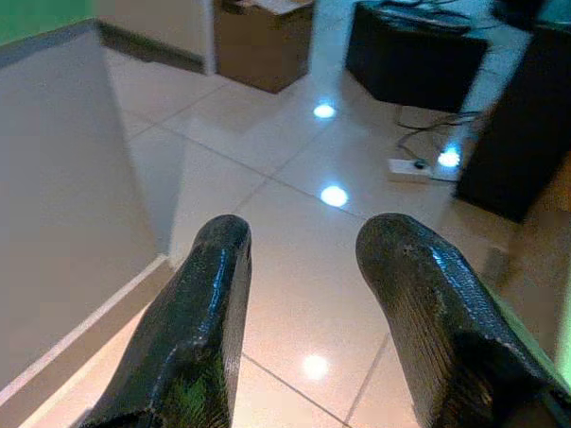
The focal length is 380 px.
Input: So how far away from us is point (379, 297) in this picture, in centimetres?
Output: 9.3 centimetres
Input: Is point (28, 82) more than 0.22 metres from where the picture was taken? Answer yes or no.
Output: yes
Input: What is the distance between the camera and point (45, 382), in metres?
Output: 0.736 metres
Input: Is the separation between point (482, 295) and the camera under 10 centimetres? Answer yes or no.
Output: yes
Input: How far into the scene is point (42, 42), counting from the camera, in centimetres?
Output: 47.6 centimetres
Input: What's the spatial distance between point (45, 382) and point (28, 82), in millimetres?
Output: 571 millimetres
